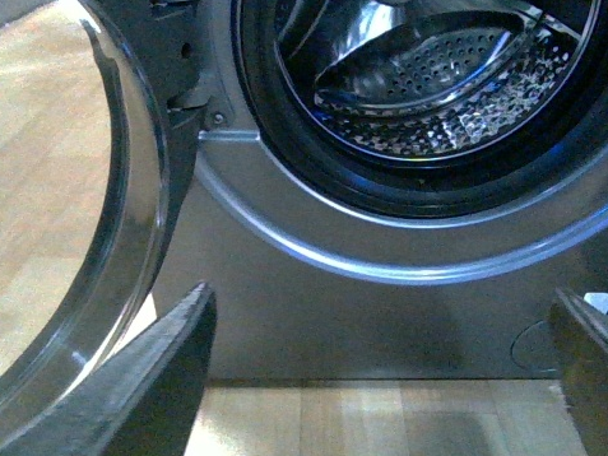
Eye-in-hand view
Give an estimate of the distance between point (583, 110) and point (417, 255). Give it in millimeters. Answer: 217
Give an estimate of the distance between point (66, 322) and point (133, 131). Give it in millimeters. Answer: 140
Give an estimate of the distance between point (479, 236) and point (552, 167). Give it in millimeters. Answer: 100
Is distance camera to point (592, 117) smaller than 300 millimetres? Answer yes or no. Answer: no
